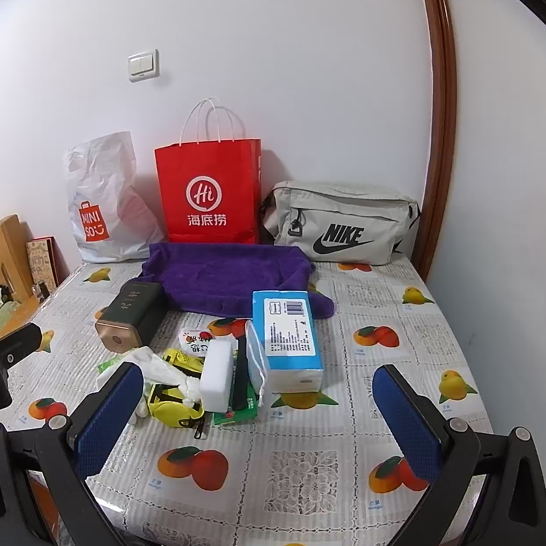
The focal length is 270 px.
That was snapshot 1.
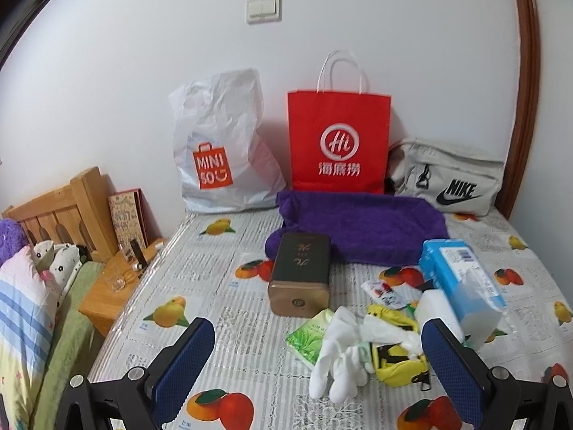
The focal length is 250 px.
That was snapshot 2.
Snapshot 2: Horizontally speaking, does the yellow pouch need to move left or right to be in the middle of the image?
left
